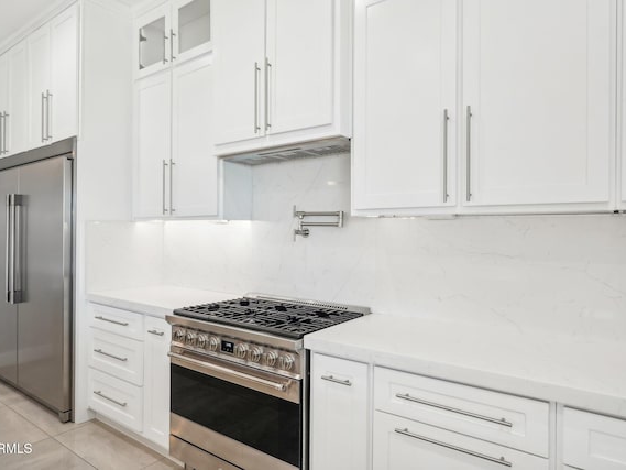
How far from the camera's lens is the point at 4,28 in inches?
135

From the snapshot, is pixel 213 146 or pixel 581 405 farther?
pixel 213 146

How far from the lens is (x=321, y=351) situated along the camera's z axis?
1.77 meters

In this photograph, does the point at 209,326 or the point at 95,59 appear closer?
the point at 209,326

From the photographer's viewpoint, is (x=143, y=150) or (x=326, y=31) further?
(x=143, y=150)

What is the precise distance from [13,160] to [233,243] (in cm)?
224

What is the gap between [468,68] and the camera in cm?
169

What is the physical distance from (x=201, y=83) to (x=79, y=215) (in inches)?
49.3

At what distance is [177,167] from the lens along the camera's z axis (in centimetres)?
280

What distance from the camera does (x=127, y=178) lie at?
3.15 m

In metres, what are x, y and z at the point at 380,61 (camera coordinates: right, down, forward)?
(0.30, -0.78, 1.91)

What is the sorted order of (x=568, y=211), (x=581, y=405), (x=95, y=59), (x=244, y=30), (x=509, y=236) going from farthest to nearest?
(x=95, y=59), (x=244, y=30), (x=509, y=236), (x=568, y=211), (x=581, y=405)

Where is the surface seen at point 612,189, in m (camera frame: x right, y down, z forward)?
(0.99, -0.15, 1.42)

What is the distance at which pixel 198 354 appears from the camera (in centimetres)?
220

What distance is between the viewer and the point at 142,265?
3294mm

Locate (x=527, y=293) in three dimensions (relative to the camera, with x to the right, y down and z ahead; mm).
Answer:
(942, 256, 1888)

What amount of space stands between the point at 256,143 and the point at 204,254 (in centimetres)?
119

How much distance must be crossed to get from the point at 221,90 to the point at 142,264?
159 cm

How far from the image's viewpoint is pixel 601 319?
174 cm

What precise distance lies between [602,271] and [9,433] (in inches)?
141

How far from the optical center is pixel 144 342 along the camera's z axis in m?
2.56

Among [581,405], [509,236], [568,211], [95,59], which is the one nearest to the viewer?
[581,405]

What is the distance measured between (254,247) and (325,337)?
1.20 m
